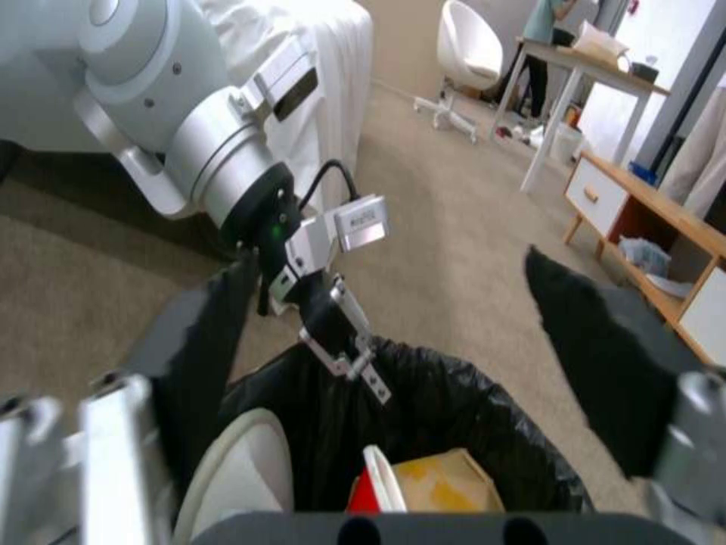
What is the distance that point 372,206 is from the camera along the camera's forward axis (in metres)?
0.284

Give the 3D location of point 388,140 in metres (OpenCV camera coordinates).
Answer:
(0.163, -0.665, 2.444)

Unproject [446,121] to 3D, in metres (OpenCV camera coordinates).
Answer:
(0.759, -1.048, 3.370)

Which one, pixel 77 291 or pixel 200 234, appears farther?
pixel 200 234

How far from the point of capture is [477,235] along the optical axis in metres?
1.752

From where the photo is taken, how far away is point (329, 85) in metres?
0.792

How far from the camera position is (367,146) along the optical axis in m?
2.188

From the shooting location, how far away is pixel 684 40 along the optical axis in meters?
3.110

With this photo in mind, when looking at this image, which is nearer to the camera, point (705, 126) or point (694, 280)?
point (694, 280)

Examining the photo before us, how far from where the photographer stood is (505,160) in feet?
10.216

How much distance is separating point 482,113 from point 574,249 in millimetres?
2750

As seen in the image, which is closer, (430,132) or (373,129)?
(373,129)

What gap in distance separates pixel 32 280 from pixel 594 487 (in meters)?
1.323

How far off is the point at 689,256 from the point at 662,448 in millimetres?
1982

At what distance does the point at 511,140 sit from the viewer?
393.8cm

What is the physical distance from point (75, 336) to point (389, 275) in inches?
33.17

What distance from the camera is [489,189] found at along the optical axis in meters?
2.354
